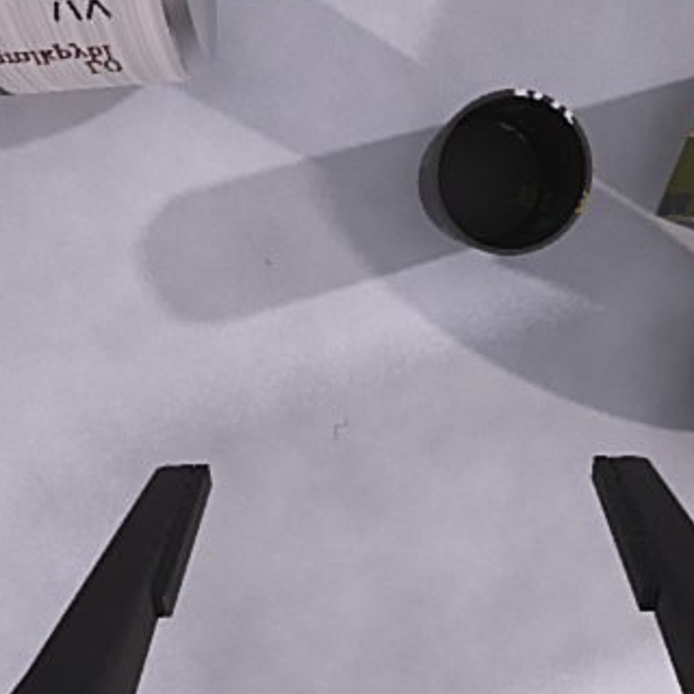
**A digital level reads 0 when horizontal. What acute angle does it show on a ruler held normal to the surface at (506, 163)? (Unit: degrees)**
About 90°

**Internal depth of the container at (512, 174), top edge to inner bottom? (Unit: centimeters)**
About 4.7 centimeters

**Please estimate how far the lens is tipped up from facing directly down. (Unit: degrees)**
About 10°

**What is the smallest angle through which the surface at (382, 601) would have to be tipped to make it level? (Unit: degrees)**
About 0°

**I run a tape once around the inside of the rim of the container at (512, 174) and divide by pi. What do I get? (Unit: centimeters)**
About 3.6 centimeters

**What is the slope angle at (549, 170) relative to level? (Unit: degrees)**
About 88°

